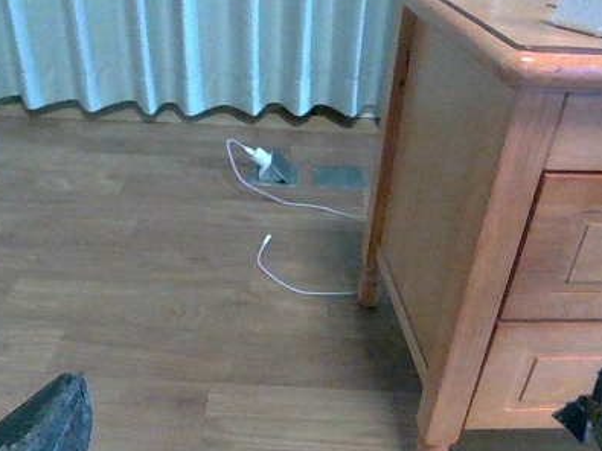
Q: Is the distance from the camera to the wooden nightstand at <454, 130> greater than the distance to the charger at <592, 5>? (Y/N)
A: Y
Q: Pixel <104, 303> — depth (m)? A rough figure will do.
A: approximately 0.99 m
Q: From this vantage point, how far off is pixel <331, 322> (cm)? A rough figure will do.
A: approximately 99 cm
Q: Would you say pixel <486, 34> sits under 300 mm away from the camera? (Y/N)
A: N
